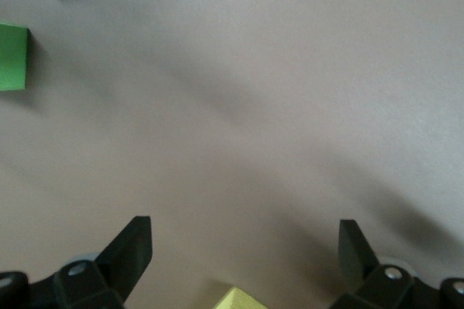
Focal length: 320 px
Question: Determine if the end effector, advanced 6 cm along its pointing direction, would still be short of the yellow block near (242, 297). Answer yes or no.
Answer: Yes.

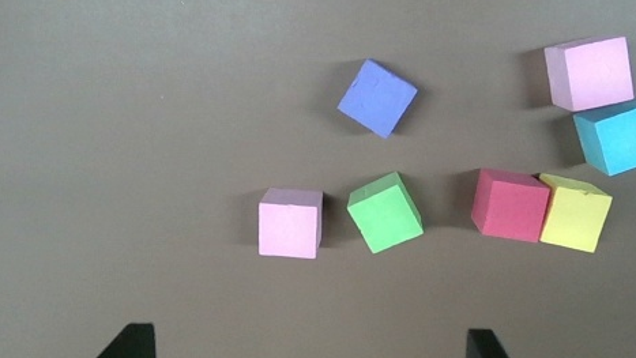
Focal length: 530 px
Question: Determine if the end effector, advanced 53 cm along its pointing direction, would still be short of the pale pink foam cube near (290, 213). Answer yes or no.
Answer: No.

